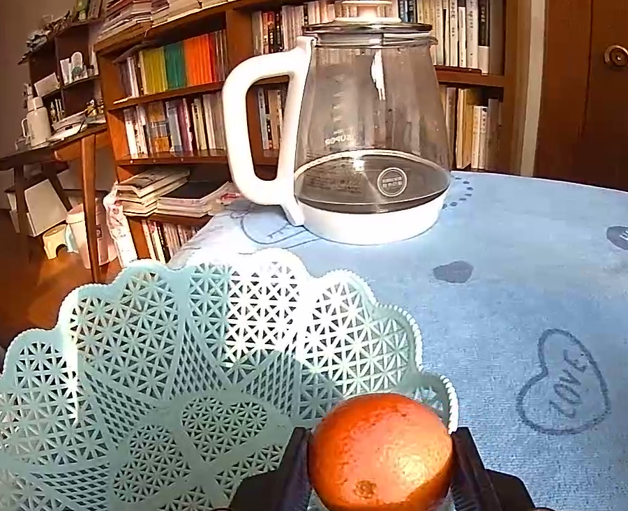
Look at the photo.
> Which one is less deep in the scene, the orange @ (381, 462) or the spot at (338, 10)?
The orange @ (381, 462)
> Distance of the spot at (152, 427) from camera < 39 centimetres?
Yes
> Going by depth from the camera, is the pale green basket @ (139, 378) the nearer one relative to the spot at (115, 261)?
Yes
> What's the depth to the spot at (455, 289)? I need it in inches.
~11.3 inches
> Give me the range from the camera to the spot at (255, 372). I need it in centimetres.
~22.3 centimetres
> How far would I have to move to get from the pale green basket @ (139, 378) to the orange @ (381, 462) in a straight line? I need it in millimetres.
~169 millimetres
